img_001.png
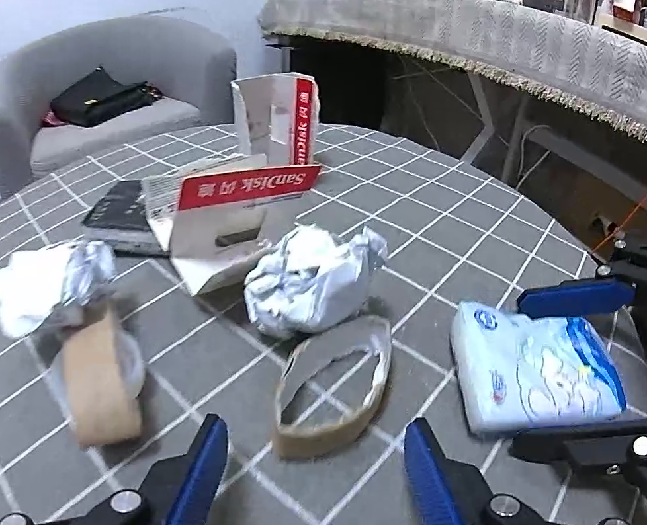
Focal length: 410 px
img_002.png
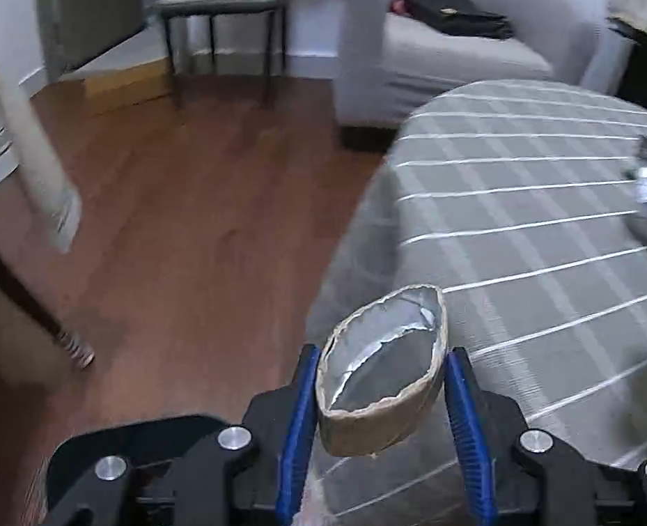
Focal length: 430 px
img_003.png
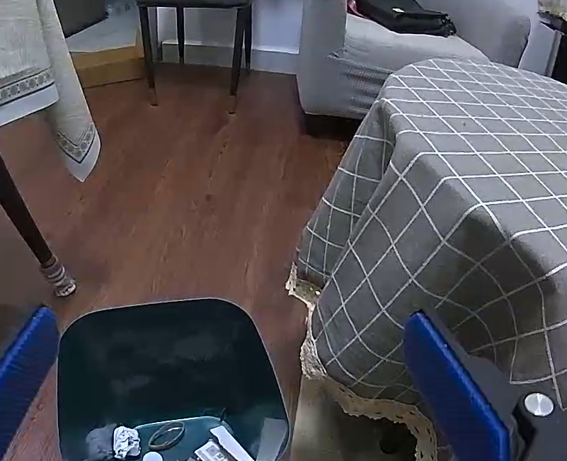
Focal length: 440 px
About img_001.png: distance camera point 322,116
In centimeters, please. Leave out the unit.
159.5
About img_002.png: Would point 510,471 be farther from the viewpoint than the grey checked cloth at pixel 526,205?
No
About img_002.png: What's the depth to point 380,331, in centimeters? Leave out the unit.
13.0
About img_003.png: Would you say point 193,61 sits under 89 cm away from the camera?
No
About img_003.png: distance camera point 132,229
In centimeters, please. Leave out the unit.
99.9
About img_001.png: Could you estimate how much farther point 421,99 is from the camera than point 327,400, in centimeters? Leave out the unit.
140.3
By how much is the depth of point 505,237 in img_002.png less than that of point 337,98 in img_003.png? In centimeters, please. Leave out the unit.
107.3
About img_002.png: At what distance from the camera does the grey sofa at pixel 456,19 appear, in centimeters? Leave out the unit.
105.0
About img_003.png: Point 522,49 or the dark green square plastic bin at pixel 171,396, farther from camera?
point 522,49
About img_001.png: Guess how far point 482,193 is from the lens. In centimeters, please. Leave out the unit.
30.0
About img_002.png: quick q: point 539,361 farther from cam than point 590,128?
No
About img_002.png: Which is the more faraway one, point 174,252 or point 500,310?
point 174,252
